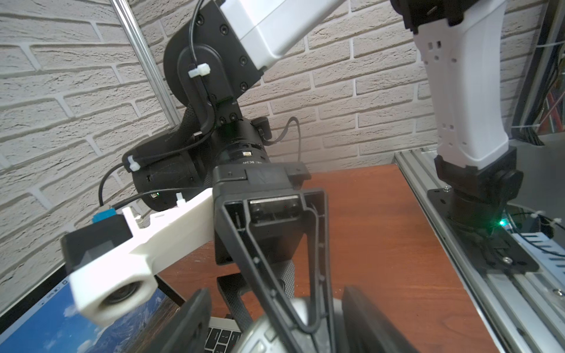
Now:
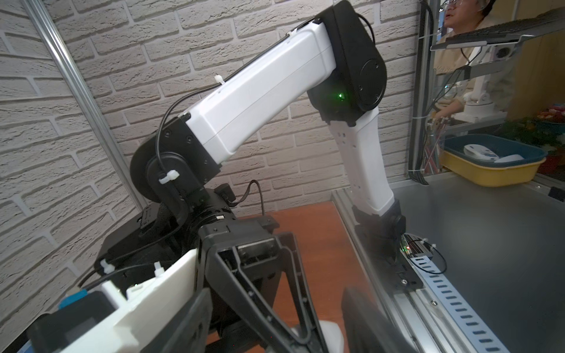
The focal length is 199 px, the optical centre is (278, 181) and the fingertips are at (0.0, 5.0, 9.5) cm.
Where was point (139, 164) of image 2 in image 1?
[172, 55]
